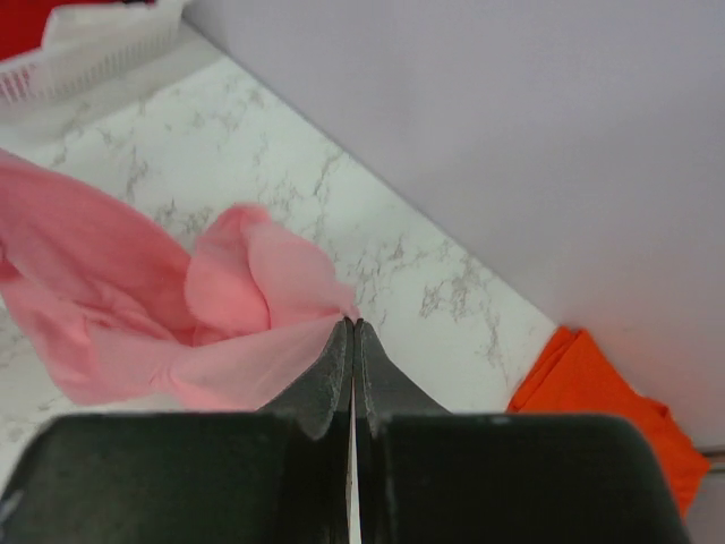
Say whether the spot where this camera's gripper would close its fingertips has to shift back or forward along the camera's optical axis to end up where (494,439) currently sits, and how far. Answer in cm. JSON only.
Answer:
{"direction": "back", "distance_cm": 11.6}

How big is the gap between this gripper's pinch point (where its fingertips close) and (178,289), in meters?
0.370

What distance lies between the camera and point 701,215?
16.64 inches

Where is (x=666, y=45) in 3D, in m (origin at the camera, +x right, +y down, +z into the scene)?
(0.251, -0.186, 0.359)

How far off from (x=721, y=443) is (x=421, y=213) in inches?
19.99

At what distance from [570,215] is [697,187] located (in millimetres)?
126

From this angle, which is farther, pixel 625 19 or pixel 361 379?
pixel 625 19

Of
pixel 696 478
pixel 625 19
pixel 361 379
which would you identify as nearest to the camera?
pixel 361 379

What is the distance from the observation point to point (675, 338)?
1.725 ft

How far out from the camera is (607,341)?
597 mm

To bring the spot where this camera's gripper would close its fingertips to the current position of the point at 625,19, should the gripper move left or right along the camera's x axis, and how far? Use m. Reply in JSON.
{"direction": "right", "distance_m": 0.223}

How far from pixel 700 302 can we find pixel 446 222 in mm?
317

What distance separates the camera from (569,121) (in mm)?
446

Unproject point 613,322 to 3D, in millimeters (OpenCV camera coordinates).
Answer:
(328, 64, 569)

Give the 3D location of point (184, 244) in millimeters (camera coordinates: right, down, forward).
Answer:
(-221, -36, 554)

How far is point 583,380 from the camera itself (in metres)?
0.570

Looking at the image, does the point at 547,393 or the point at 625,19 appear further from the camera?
the point at 547,393

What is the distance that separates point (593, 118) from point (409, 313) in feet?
1.004

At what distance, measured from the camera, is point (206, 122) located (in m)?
0.650

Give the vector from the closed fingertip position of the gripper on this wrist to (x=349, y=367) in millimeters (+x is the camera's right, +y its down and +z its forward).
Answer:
(-1, 1, -45)

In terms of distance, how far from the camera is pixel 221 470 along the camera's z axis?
3.1 cm

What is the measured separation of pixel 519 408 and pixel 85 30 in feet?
2.281

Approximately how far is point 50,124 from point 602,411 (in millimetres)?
814

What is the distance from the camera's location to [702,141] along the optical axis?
1.259 ft

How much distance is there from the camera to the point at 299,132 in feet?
2.252

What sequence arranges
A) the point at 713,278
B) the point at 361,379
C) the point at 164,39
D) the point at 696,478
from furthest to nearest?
1. the point at 164,39
2. the point at 696,478
3. the point at 713,278
4. the point at 361,379
